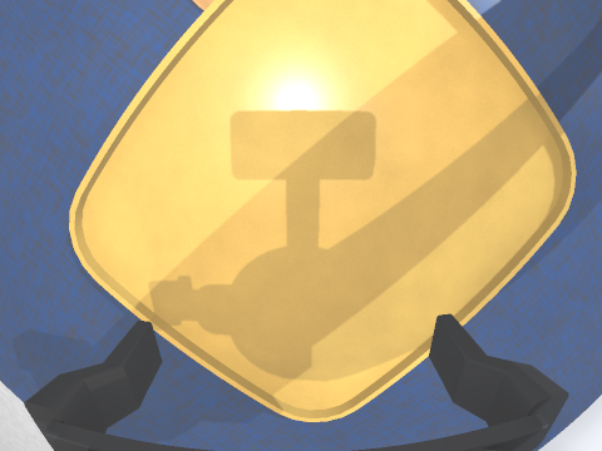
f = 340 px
Input: what's the real distance the spot at (360,94) to the tray near (322,192)
Reply in plain English.
Output: I'd say 1.9 inches.
Input: From this vantage point, how far off is the spot at (124,297)? Reply in plain English.
Output: 6.5 inches, roughly.
Input: Out of the tray near (322,192) and the spot at (401,381), which one is the farther away? Reply in plain English.
Output: Looks like the spot at (401,381).
Input: camera to the spot at (127,68) distance pls
Reply in plain English.
Output: That's 5.5 inches.
